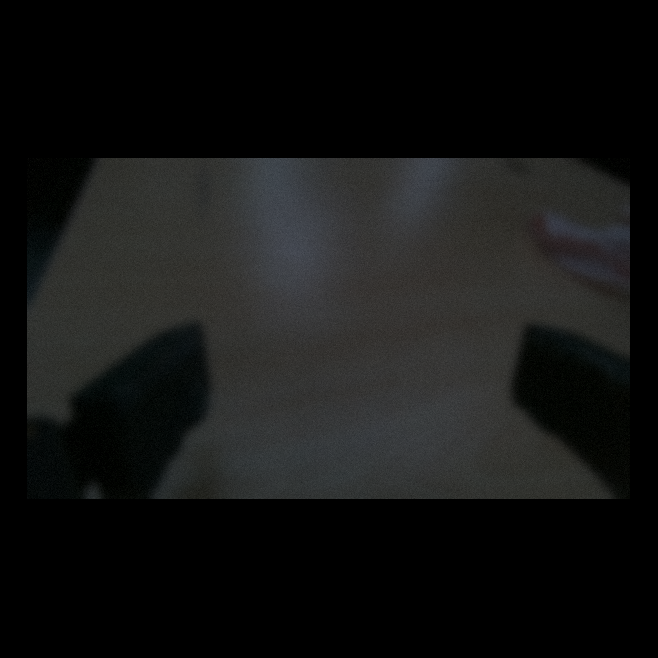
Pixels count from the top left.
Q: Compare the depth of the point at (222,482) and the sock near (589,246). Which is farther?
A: the sock near (589,246)
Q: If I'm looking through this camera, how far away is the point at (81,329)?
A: 13.0 cm
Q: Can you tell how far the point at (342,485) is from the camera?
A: 11.0 cm
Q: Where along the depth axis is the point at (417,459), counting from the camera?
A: 12.3 cm
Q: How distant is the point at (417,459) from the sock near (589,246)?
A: 29.1 cm
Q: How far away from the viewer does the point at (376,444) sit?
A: 12.3 cm
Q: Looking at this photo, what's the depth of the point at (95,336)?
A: 12.9 cm
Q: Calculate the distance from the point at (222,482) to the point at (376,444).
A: 5.9 cm
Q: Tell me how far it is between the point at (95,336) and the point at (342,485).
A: 11.7 cm
